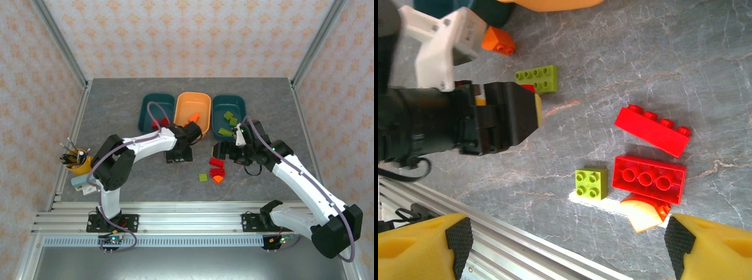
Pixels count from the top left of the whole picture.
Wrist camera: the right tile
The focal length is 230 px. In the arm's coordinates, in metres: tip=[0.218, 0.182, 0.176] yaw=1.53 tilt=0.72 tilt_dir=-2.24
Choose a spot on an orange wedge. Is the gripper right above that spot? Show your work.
Orange wedge: pixel (642, 214)
Going straight down, the gripper lands at: (657, 170)
Error right in the picture ≈ -0.008 m
Error up in the picture ≈ -0.040 m
Picture right, in the arm's axes = (cos(yaw), sin(yaw)) = (cos(1.53), sin(1.53)) = (0.041, 0.999)
Picture up, in the arm's axes = (-sin(yaw), cos(yaw)) = (-0.999, 0.041)
Move = error right * picture right + error up * picture up = -0.008 * (0.041, 0.999) + (-0.040) * (-0.999, 0.041) = (0.040, -0.010) m
Goal = tip + move = (0.218, 0.182) + (0.040, -0.010) = (0.258, 0.172) m
Length of the move = sqrt(0.040^2 + (-0.010)^2) = 0.041 m
Lined up (within 0.02 m)? 0.041 >= 0.02, so no
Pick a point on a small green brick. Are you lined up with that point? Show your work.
Small green brick: pixel (591, 183)
Going straight down, the gripper lands at: (657, 170)
Error right in the picture ≈ -0.067 m
Error up in the picture ≈ -0.022 m
Picture right, in the arm's axes = (cos(yaw), sin(yaw)) = (cos(1.53), sin(1.53)) = (0.041, 0.999)
Picture up, in the arm's axes = (-sin(yaw), cos(yaw)) = (-0.999, 0.041)
Move = error right * picture right + error up * picture up = -0.067 * (0.041, 0.999) + (-0.022) * (-0.999, 0.041) = (0.019, -0.068) m
Goal = tip + move = (0.218, 0.182) + (0.019, -0.068) = (0.237, 0.114) m
Length of the move = sqrt(0.019^2 + (-0.068)^2) = 0.071 m
Lined up (within 0.02 m)? 0.071 >= 0.02, so no
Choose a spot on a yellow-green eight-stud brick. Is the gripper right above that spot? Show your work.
Yellow-green eight-stud brick: pixel (536, 78)
Going straight down, the gripper lands at: (657, 170)
Error right in the picture ≈ -0.150 m
Error up in the picture ≈ 0.100 m
Picture right, in the arm's axes = (cos(yaw), sin(yaw)) = (cos(1.53), sin(1.53)) = (0.041, 0.999)
Picture up, in the arm's axes = (-sin(yaw), cos(yaw)) = (-0.999, 0.041)
Move = error right * picture right + error up * picture up = -0.150 * (0.041, 0.999) + 0.100 * (-0.999, 0.041) = (-0.106, -0.146) m
Goal = tip + move = (0.218, 0.182) + (-0.106, -0.146) = (0.112, 0.036) m
Length of the move = sqrt((-0.106)^2 + (-0.146)^2) = 0.180 m
Lined up (within 0.02 m)? 0.180 >= 0.02, so no
